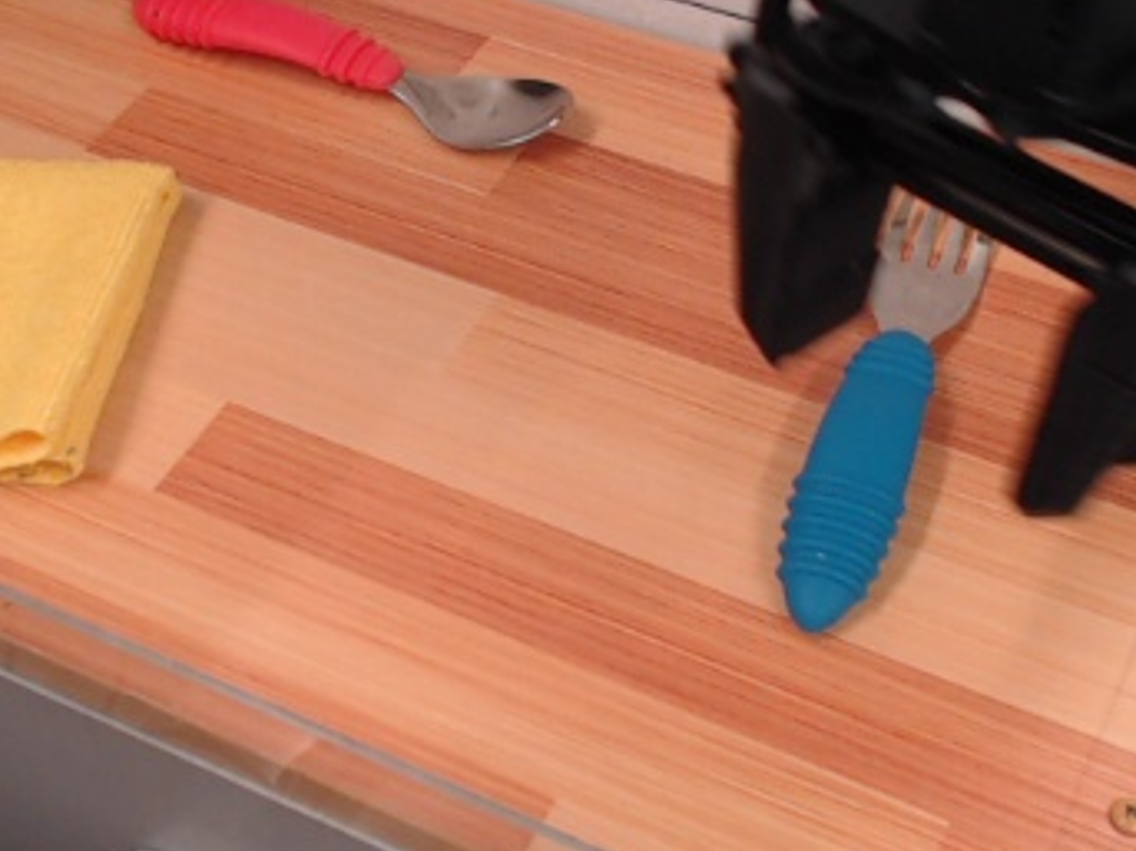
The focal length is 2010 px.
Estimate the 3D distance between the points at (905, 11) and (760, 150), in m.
0.032
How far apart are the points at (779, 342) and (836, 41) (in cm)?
5.2
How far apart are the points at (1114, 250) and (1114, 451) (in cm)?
3.0
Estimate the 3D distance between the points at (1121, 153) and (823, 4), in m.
0.053
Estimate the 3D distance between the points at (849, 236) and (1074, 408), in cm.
5.4
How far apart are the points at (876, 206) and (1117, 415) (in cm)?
6.3
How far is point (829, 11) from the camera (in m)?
0.305
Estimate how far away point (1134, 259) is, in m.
0.290
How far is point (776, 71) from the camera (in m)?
0.314
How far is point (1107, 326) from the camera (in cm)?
28.7
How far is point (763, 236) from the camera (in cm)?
32.7
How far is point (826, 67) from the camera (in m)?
0.313
